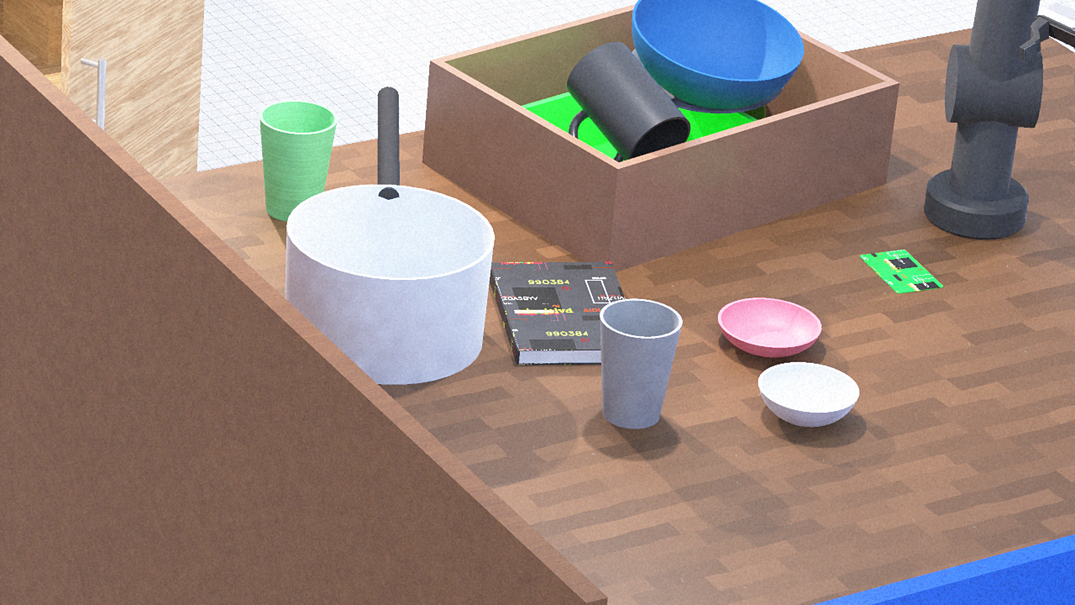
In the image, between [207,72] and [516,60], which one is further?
[207,72]

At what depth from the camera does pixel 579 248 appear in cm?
403.6

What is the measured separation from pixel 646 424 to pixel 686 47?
25.62 inches

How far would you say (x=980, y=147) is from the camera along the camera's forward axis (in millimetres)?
4125

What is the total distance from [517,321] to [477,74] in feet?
1.355

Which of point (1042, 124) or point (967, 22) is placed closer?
point (1042, 124)

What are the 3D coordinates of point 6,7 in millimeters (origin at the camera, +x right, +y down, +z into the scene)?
(-746, -415, 5554)

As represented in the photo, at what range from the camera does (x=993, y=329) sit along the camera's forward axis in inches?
156.48

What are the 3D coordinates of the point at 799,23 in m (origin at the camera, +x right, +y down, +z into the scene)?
(0.456, -0.485, 6.893)

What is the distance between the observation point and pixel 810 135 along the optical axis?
4.134 metres

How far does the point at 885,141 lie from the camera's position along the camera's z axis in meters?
4.222

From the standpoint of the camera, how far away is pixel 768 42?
424.7 cm

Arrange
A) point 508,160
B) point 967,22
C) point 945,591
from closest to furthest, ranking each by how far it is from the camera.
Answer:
1. point 945,591
2. point 508,160
3. point 967,22

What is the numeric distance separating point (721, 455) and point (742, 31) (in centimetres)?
70.9

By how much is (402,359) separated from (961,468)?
1.766 ft

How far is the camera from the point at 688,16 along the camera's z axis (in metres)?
4.260

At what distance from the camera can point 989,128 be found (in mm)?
4113

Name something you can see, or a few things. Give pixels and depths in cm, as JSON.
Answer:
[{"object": "book", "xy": [553, 308], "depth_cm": 390.3}, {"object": "bowl", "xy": [768, 327], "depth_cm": 393.0}]
